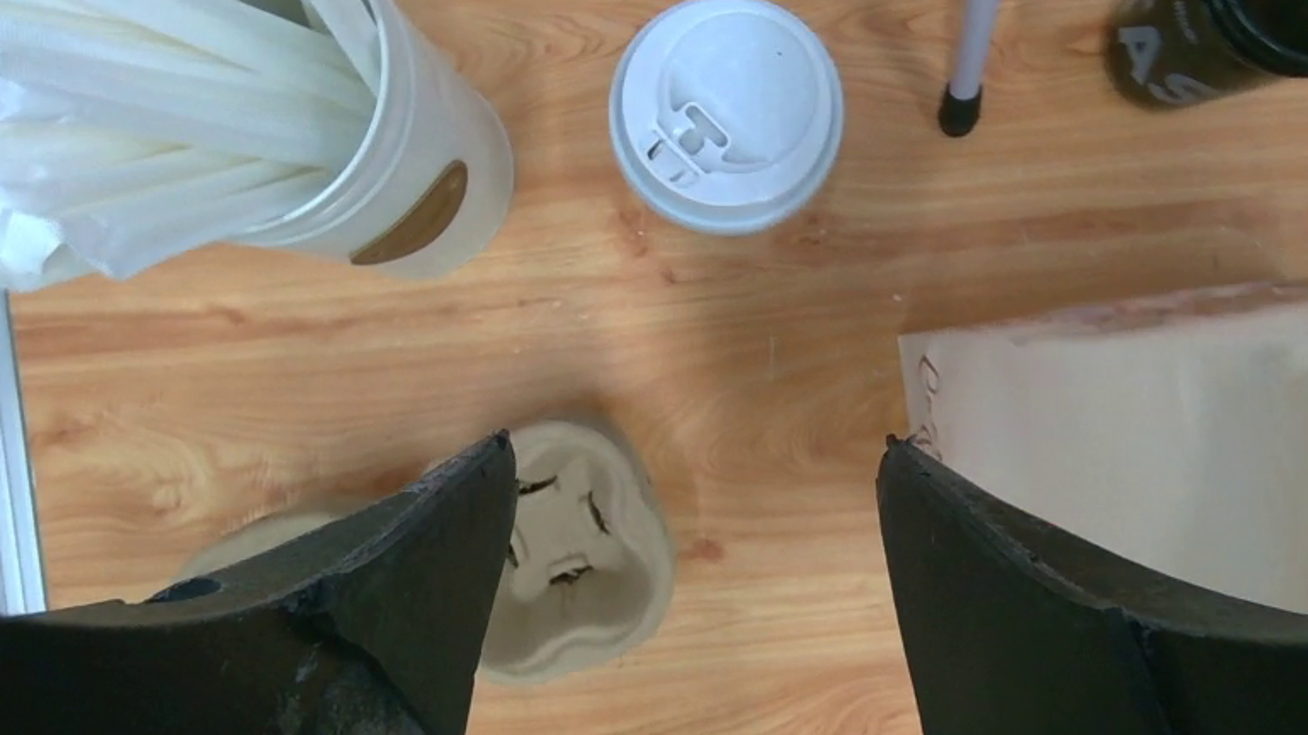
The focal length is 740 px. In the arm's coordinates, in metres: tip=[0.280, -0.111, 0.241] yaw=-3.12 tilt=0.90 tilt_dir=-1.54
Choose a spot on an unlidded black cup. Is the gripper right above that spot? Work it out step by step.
Unlidded black cup: pixel (1239, 19)
Going straight down, the gripper lands at: (700, 402)
Offset right in the image: about 0.198 m
Offset up in the image: about 0.150 m
Image right, in the arm's axes = (cos(yaw), sin(yaw)) = (cos(-3.12), sin(-3.12)) = (-1.000, -0.022)
Image up, in the arm's axes = (-sin(yaw), cos(yaw)) = (0.022, -1.000)
Move = offset right * image right + offset up * image up = 0.198 * (-1.000, -0.022) + 0.150 * (0.022, -1.000) = (-0.195, -0.154) m
New position = tip + move = (0.280, -0.111) + (-0.195, -0.154) = (0.085, -0.265) m
Length of the move = sqrt((-0.195)^2 + (-0.154)^2) = 0.248 m
Lined up (within 0.02 m)? 0.248 >= 0.02, so no
